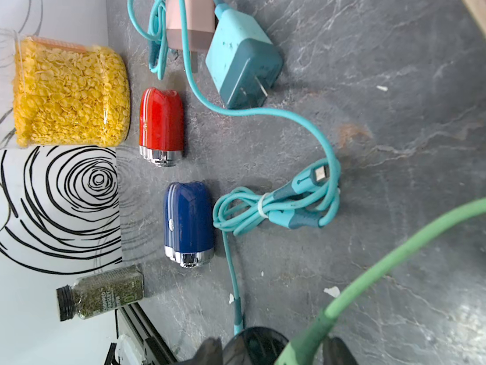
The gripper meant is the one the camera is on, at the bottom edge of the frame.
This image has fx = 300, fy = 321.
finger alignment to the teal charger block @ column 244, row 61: 2cm to the left / 7cm up
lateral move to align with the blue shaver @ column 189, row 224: 7cm to the left
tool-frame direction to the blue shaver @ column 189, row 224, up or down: down
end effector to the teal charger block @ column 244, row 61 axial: 12cm
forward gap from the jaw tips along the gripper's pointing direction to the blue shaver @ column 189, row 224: 15cm
